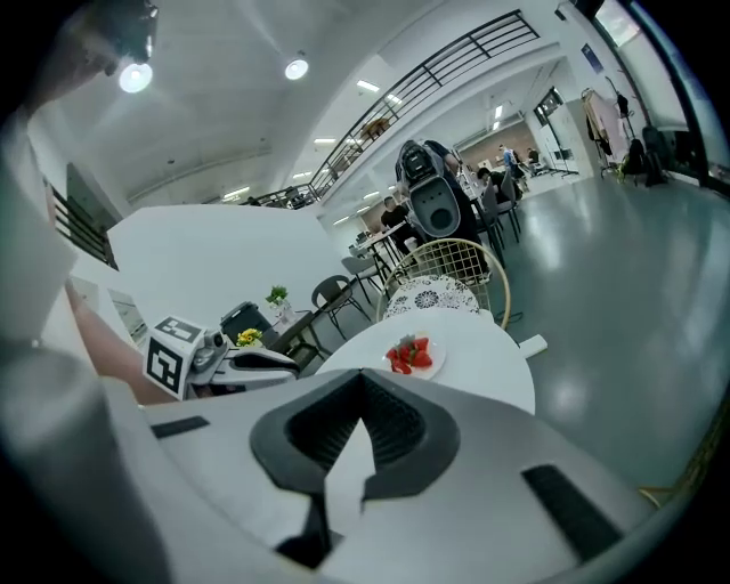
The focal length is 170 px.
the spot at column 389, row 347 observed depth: 1.3 feet
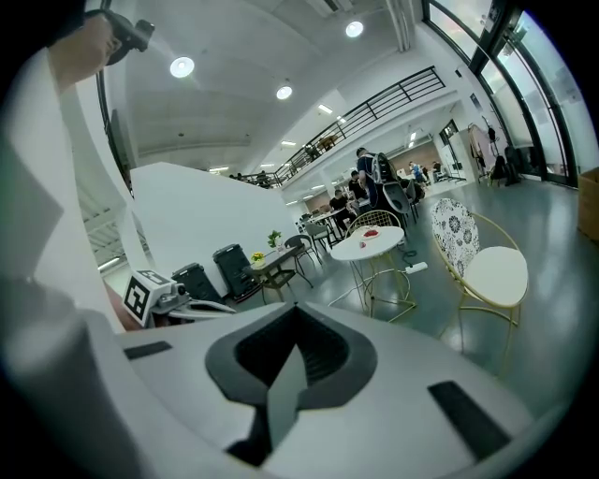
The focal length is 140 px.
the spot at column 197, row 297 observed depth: 6.3 feet
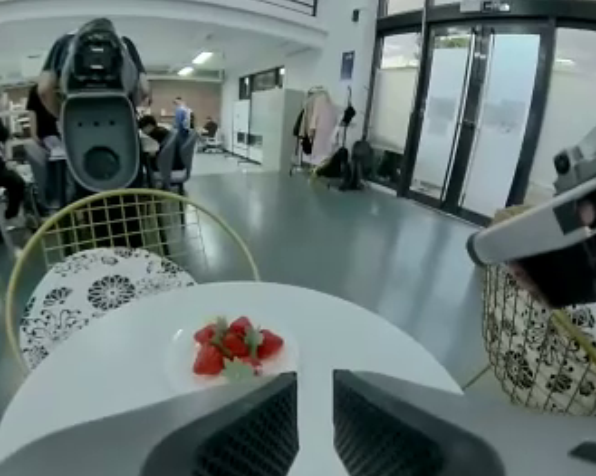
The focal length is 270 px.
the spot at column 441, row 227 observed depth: 9.6 feet
